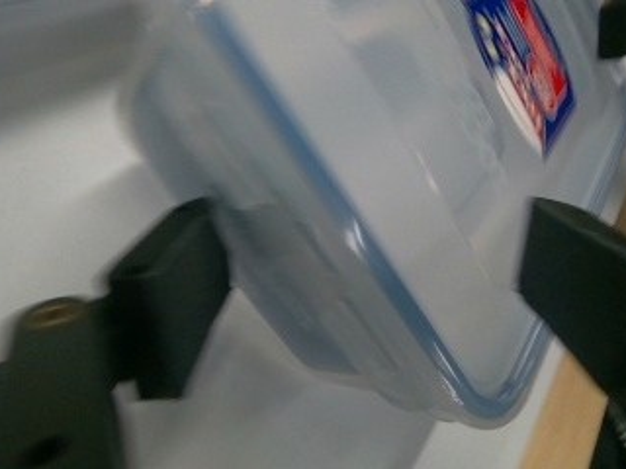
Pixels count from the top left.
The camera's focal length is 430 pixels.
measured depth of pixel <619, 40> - 0.165 m.
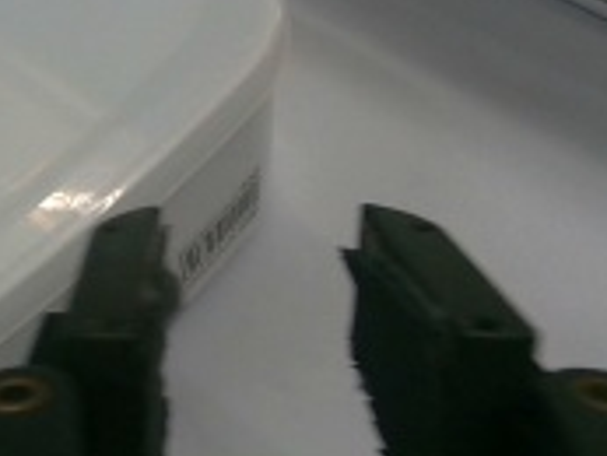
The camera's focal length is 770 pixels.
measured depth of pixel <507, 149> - 0.201 m.
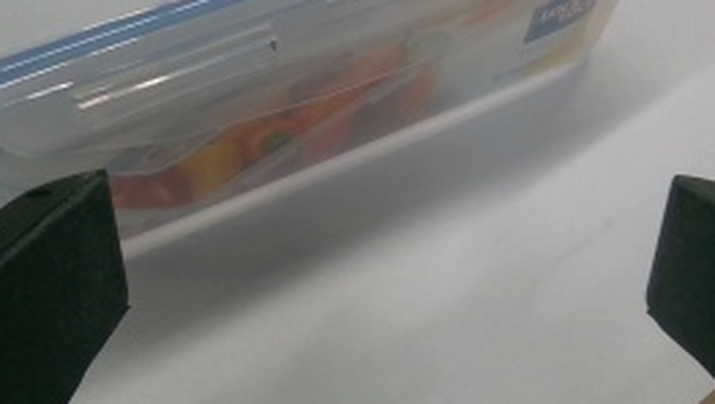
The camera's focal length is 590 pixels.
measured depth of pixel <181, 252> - 0.153 m.
